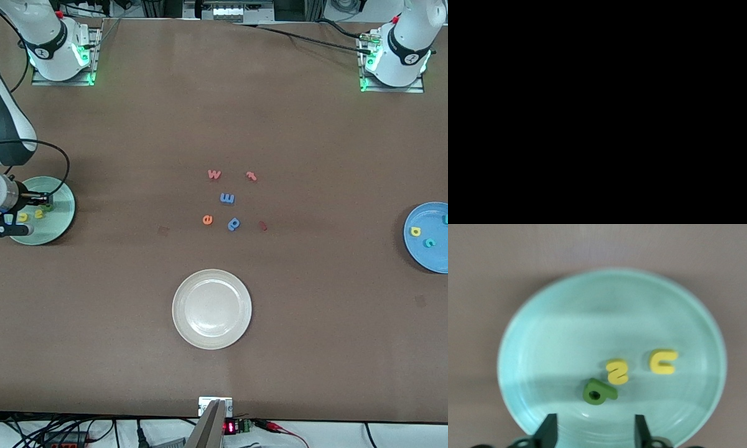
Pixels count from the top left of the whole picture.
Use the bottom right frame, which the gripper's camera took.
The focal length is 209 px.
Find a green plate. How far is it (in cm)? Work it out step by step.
Position in the image: (545, 333)
Endpoints: (505, 405), (718, 327)
Apparent size = √((718 - 505)² + (405 - 327)²) = 227 px
True size ≈ 20.0 cm
Distance from the camera = focal length · true size / apparent size = 209 · 20.0 / 227 = 18.4 cm
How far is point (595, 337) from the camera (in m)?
0.19
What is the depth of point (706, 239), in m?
0.17
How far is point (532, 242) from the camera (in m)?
0.16
